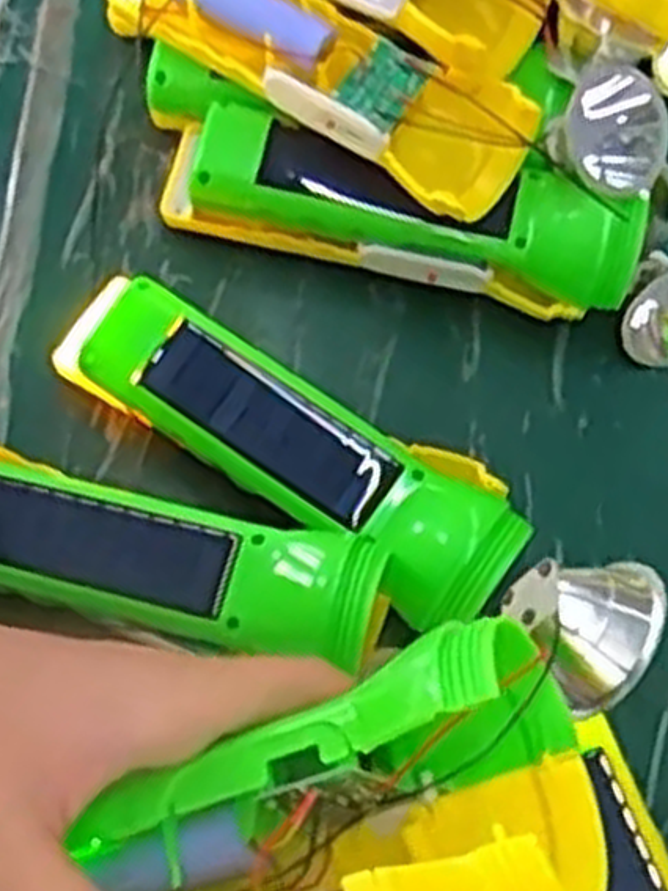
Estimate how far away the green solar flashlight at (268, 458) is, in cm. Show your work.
Opposite edges: (95, 297), (499, 586)
True size ≈ 17.4 cm
Apparent size = √((499 - 95)² + (586 - 297)²) = 497 px
Focal length ≈ 1240 px
Depth = focal length · true size / apparent size = 1240 · 17.4 / 497 = 43.4 cm
